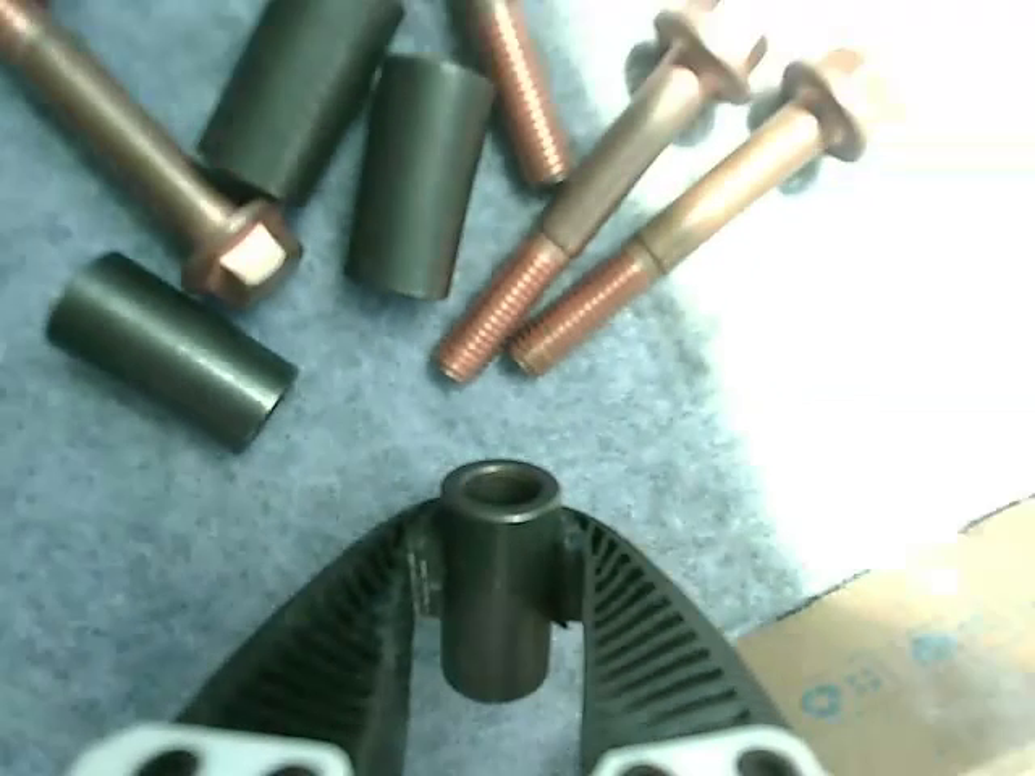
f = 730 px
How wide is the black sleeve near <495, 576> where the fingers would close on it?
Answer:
It measures about 0.018 m.
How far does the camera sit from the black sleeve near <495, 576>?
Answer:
I'd estimate 0.111 m.
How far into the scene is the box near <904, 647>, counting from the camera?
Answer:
Roughly 0.135 m.
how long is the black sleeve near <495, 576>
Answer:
Around 0.039 m long.
